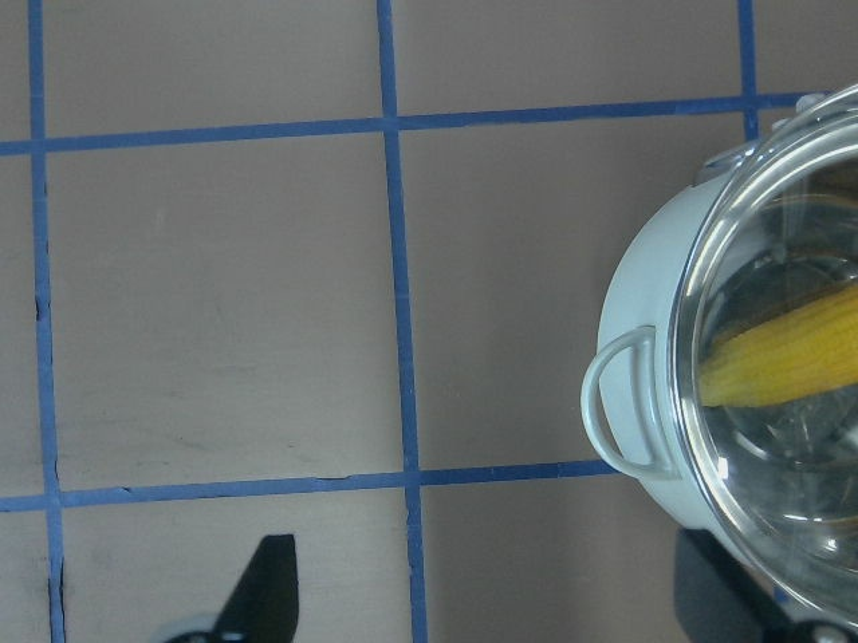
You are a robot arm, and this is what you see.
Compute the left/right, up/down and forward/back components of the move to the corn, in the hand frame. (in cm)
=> Right: 17.9 centimeters, then up: 2.3 centimeters, then forward: 16.8 centimeters
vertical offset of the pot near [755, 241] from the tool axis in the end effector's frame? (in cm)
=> Up: 8.3 centimeters
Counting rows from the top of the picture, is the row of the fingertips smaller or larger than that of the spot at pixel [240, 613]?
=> Smaller
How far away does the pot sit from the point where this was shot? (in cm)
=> 35.8 centimeters
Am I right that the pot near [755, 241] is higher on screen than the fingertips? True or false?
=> True
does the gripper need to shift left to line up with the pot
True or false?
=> False
